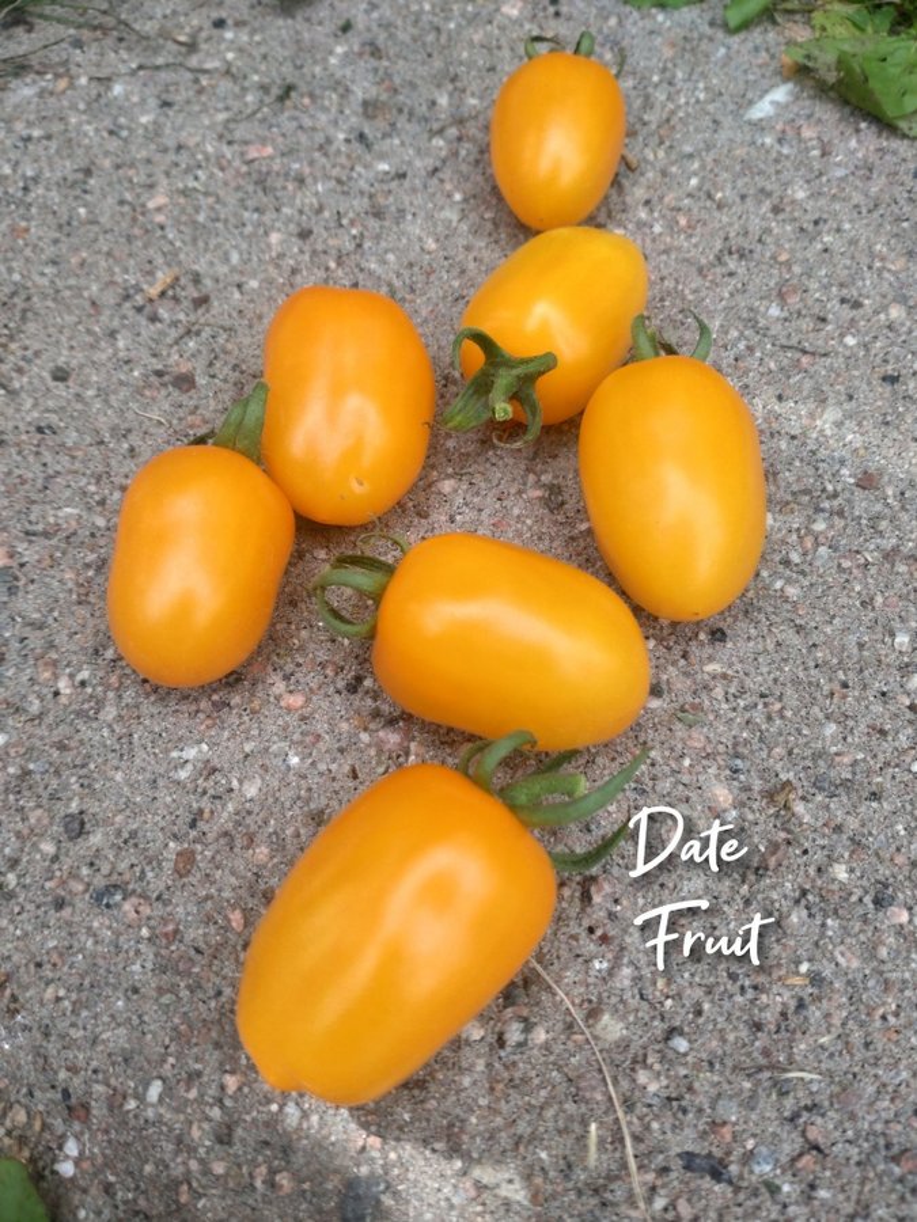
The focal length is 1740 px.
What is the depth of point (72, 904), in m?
0.20
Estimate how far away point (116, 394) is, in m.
0.23
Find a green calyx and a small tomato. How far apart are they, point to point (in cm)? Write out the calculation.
Green calyx: at (550, 793), depth ~ 18.7 cm
Small tomato: at (408, 922), depth ~ 17.8 cm
Offset across the image ~ 1.9 cm
Depth offset = 18.7 - 17.8 = 0.9 cm
Distance = sqrt(offset across the image**2 + depth offset**2) = sqrt(1.9**2 + 0.9**2) = 2.1 cm
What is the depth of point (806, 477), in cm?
23.1
